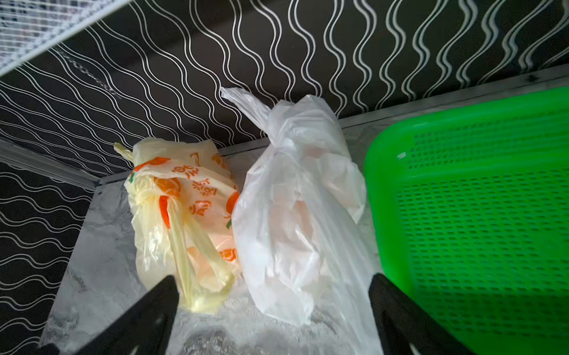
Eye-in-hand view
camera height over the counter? ~342mm
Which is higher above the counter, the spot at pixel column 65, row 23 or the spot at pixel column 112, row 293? the spot at pixel column 65, row 23
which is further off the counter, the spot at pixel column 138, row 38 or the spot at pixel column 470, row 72 the spot at pixel column 138, row 38
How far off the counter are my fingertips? ~239mm
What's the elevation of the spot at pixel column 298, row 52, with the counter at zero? ~149mm
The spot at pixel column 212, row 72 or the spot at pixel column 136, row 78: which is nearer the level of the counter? the spot at pixel column 212, row 72
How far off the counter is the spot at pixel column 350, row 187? ~117mm
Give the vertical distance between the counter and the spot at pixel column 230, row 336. ~0mm
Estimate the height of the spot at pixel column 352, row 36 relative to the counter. ~144mm
